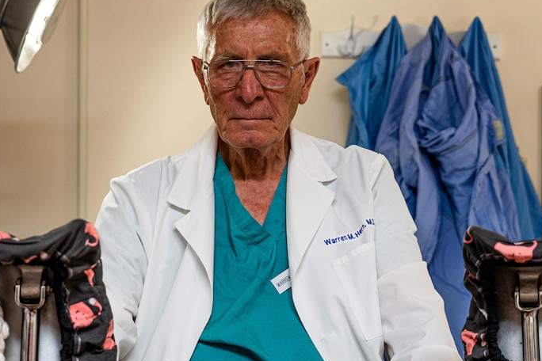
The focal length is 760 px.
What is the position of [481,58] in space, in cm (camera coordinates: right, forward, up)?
(64, 233, 37)

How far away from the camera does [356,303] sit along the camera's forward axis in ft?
4.51

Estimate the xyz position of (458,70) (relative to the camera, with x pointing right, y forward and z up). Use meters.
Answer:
(0.54, 2.23, 0.32)

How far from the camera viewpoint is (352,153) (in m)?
1.56

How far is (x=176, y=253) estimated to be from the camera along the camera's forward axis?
1.43 m

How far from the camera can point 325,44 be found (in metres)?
2.34

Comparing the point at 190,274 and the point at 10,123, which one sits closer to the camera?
the point at 190,274

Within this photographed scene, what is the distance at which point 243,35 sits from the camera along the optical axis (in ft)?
4.65

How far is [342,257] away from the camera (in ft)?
4.64

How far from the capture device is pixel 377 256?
1.42 meters

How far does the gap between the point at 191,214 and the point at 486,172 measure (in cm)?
105

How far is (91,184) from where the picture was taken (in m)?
2.31

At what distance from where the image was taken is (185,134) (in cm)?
234

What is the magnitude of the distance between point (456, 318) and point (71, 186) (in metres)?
1.20

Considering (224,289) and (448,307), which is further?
(448,307)

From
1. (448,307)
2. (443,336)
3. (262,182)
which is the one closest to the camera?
(443,336)

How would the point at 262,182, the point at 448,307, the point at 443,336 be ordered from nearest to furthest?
the point at 443,336
the point at 262,182
the point at 448,307

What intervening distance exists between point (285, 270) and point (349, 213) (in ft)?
0.57

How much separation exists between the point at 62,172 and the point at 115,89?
300 mm

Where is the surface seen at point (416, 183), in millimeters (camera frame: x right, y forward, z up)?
(414, 2186, -8)

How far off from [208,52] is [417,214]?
95cm

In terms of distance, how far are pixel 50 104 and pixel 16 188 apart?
270 mm

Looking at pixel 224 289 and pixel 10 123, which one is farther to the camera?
pixel 10 123
